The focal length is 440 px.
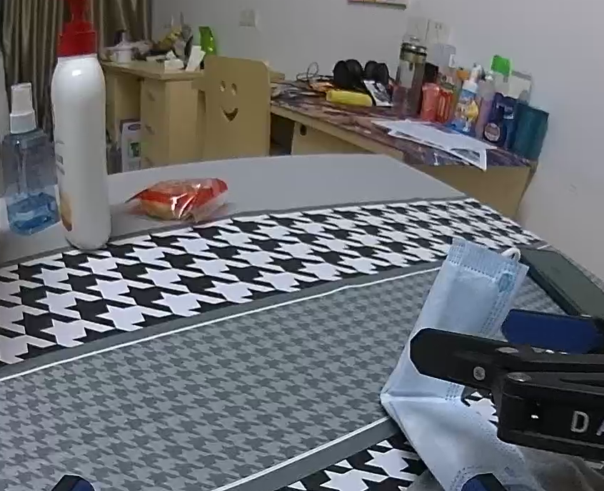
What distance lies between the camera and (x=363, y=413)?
7.94 inches

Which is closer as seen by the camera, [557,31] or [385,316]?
[385,316]

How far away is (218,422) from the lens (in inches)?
7.23

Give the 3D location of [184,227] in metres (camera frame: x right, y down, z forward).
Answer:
(-0.096, -0.017, 0.356)

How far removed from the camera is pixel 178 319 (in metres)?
0.248

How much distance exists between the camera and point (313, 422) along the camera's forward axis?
0.630 feet

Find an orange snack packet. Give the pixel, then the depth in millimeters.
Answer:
(181, 199), 359 millimeters

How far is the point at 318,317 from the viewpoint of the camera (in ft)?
0.876

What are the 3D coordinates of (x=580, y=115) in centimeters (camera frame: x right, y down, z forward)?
(71.8, -38.4, 95.4)

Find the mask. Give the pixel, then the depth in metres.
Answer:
(443, 419), 0.184 metres

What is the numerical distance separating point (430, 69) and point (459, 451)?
4.064 feet

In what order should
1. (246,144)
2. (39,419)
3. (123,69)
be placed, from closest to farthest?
(39,419), (246,144), (123,69)

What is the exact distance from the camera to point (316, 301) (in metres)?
0.283

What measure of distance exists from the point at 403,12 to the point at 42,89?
285.2cm

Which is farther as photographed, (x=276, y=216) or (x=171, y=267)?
(x=276, y=216)

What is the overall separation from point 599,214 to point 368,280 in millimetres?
972

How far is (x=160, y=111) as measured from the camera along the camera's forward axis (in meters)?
1.759

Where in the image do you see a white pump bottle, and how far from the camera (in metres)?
(81,139), 0.269 metres

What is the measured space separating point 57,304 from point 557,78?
1.227 m

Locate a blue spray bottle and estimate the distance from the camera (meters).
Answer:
(28,167), 0.310 meters

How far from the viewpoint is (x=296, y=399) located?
8.00 inches
